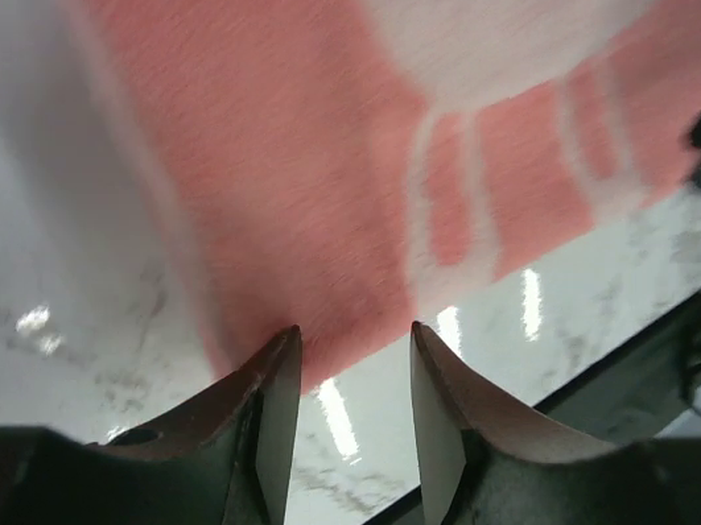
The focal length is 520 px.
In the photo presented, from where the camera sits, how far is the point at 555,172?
0.21m

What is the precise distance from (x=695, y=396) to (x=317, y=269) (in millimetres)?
370

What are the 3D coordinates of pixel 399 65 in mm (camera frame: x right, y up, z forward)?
(15, 60, 158)

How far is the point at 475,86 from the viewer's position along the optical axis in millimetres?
176

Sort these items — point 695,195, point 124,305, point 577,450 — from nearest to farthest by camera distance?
point 577,450 < point 124,305 < point 695,195

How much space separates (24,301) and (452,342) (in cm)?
16.4

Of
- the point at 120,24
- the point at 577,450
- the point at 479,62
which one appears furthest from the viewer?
the point at 479,62

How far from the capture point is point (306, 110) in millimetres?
151

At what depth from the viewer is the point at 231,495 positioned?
6.8 cm

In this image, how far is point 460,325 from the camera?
8.98 inches

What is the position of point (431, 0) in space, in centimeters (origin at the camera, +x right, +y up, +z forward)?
(2.4, 7.8, 15.5)

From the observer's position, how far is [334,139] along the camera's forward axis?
15.9 cm

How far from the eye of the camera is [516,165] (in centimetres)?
19.9

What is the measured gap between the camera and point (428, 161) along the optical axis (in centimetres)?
18.0

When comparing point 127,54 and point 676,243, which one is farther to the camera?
point 676,243

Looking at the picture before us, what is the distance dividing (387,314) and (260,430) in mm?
116

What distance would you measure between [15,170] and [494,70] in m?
0.15

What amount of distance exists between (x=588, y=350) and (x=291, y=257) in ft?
0.68

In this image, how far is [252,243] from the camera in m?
0.16

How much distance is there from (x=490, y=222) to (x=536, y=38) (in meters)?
0.07

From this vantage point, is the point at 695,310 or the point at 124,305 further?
the point at 695,310

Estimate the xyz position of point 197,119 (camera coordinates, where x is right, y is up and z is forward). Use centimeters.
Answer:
(-4.1, 3.8, 13.8)

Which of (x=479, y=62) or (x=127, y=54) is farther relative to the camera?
(x=479, y=62)
